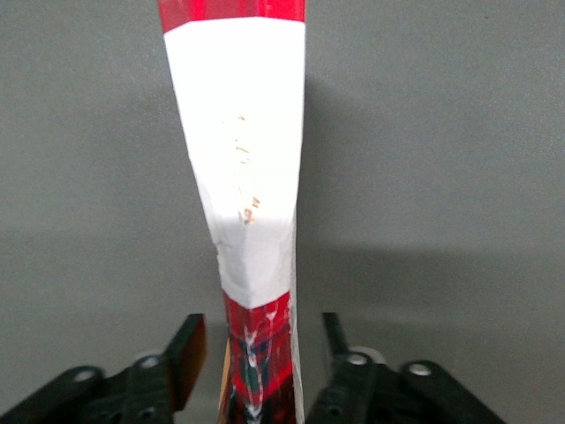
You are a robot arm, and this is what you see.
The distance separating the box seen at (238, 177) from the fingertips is 10.2 centimeters.
